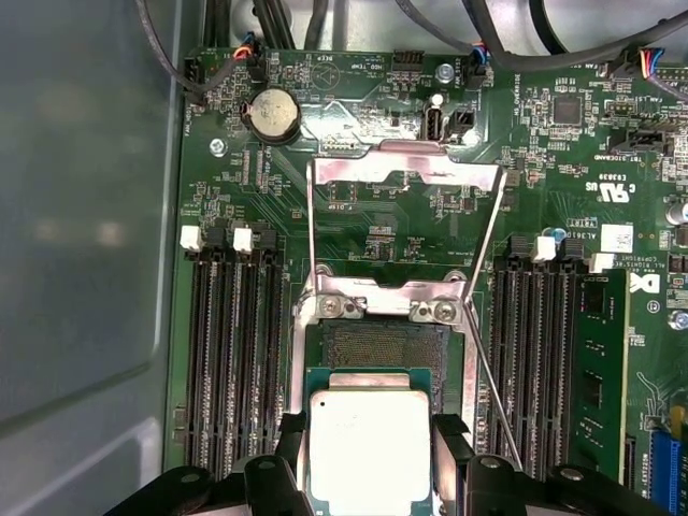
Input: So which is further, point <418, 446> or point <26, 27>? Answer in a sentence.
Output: Of point <418, 446> and point <26, 27>, the one farther from the camera is point <418, 446>.
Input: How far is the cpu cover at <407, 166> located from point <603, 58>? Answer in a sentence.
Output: The Euclidean distance from the cpu cover at <407, 166> to point <603, 58> measures 11.3 centimeters.
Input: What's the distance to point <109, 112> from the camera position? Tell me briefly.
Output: From the lens, point <109, 112> is about 13.4 centimeters away.
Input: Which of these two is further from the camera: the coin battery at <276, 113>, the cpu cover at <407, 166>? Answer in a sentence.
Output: Of the coin battery at <276, 113> and the cpu cover at <407, 166>, the more remote from the camera is the coin battery.
